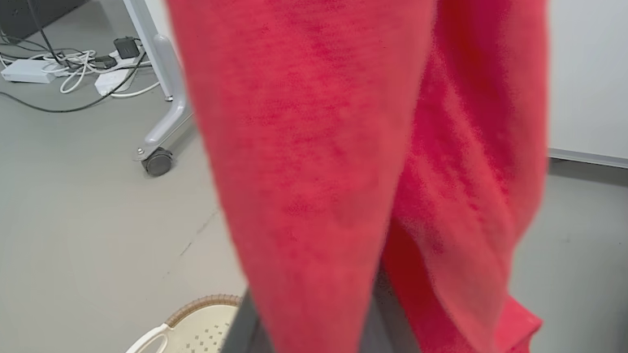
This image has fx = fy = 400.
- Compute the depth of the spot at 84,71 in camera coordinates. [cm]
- 127.3 centimetres
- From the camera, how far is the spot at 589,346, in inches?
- 20.1 inches
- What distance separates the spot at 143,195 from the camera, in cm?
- 84.8 centimetres
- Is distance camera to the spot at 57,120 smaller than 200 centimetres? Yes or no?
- yes
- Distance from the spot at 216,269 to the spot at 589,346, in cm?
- 56.8 centimetres
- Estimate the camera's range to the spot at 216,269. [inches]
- 27.1 inches
